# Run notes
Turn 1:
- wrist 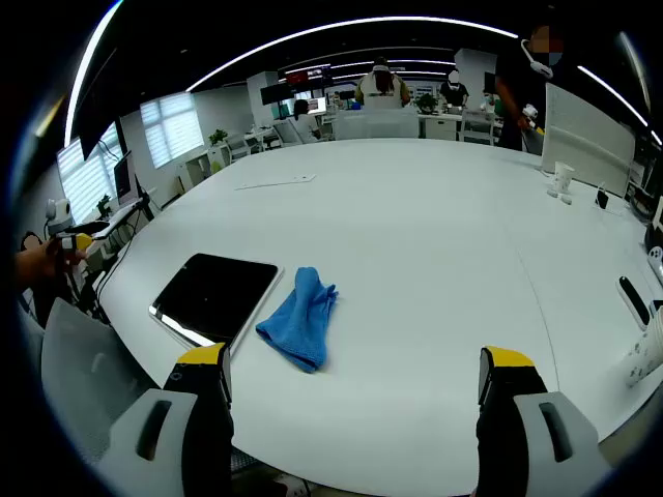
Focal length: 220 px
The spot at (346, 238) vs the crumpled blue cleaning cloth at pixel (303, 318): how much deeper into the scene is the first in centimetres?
13.6
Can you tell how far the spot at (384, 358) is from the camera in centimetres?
18.6
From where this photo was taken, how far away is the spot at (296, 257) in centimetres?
32.3
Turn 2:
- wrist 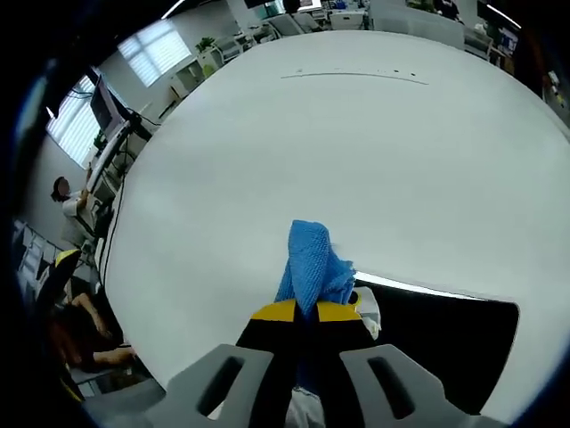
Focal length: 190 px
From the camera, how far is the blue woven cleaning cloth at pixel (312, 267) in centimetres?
10.4
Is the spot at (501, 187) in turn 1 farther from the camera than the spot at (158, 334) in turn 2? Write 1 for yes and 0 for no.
1
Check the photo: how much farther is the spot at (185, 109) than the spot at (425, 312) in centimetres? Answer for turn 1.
294.6
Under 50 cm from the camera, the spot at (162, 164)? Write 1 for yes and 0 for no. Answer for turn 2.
1
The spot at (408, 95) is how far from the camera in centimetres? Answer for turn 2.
20.8
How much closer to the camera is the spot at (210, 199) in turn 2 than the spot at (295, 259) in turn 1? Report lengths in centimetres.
10.7
